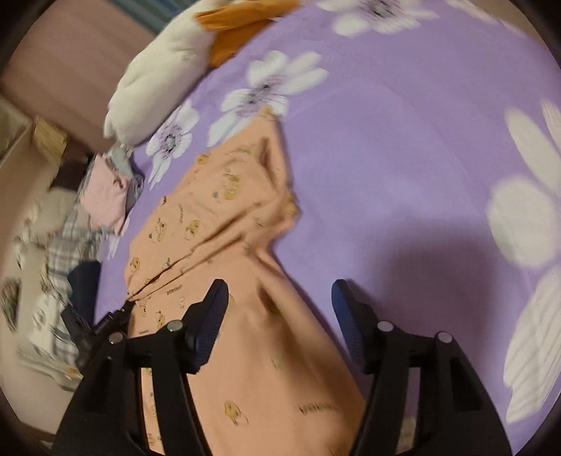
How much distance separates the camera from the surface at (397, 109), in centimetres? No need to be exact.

That's 15 centimetres.

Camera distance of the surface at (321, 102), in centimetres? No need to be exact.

Its depth is about 21 centimetres.

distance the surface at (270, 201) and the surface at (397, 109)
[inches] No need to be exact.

Straight line: 6 inches.

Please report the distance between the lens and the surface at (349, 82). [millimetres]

I'd estimate 203 millimetres.

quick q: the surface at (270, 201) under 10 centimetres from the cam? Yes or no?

no

